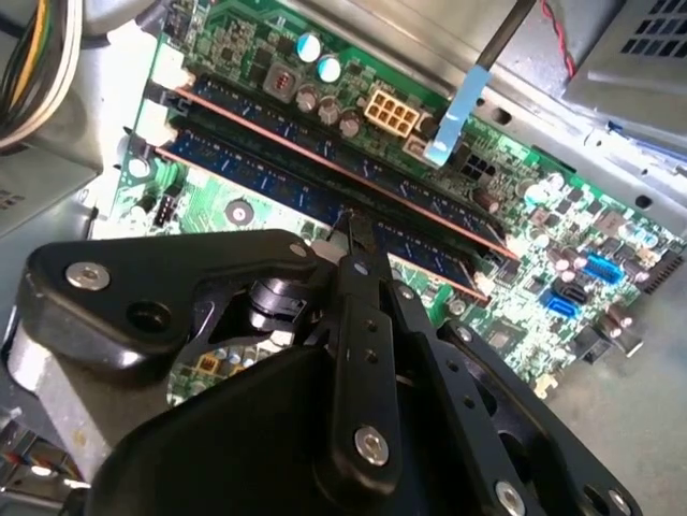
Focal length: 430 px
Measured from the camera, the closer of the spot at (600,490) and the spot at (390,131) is the spot at (600,490).
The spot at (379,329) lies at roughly 92 millimeters from the camera.
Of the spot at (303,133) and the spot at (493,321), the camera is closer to the spot at (303,133).
